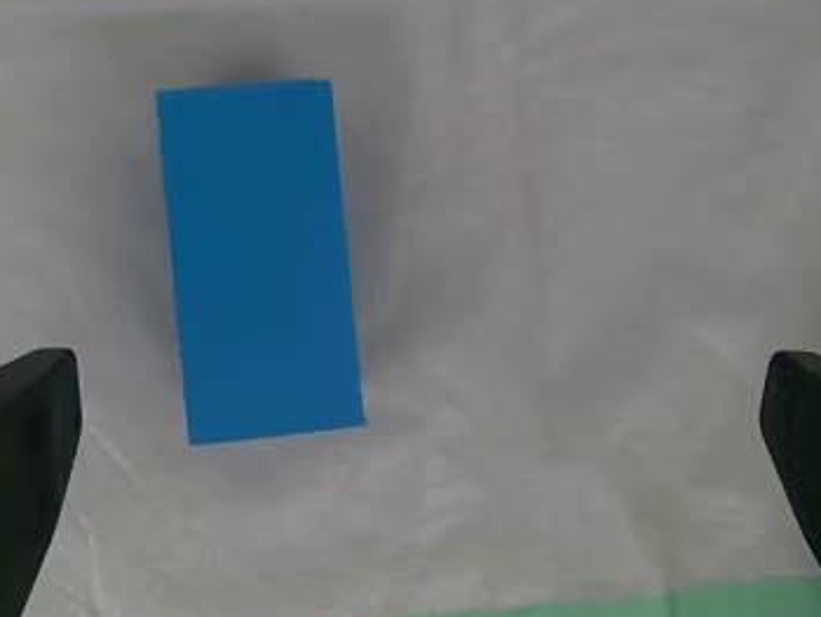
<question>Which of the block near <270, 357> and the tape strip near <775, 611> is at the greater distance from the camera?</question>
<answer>My answer is the tape strip.</answer>
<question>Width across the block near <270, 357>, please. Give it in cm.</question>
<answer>I'd estimate 3.9 cm.</answer>
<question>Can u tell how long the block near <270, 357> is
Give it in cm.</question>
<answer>It's about 7.8 cm long.</answer>
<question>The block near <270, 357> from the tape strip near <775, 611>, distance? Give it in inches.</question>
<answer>It comes to 6.6 in.</answer>
